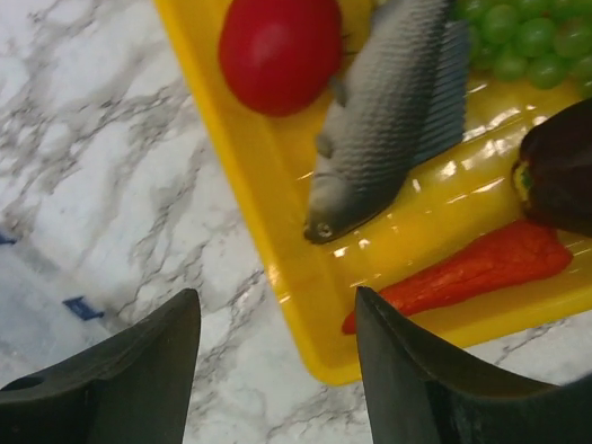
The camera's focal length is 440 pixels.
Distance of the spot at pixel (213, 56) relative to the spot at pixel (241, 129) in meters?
approx 0.055m
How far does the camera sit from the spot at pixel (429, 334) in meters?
About 0.101m.
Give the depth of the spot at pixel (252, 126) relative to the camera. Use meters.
Depth: 0.306m.
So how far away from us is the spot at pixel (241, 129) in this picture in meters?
Approximately 0.293m.
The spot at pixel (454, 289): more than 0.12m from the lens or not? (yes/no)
yes
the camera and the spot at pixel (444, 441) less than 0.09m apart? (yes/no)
yes
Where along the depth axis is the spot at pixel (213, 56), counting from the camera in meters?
It's about 0.301m away.
